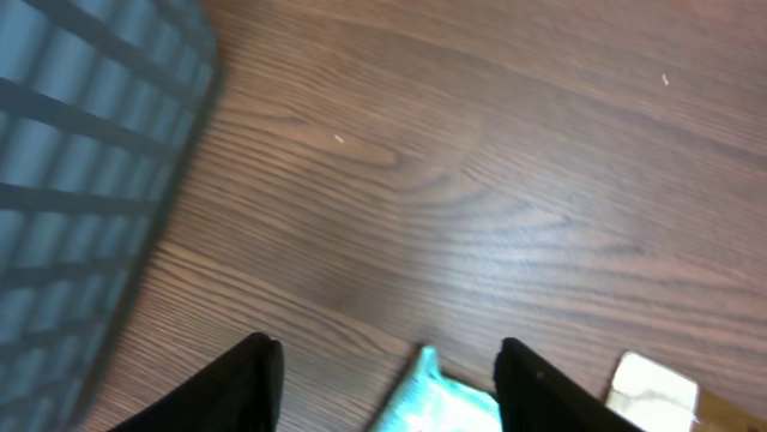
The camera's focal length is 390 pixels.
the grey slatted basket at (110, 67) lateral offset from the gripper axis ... 5.6 in to the left.
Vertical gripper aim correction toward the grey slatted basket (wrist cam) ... Up.
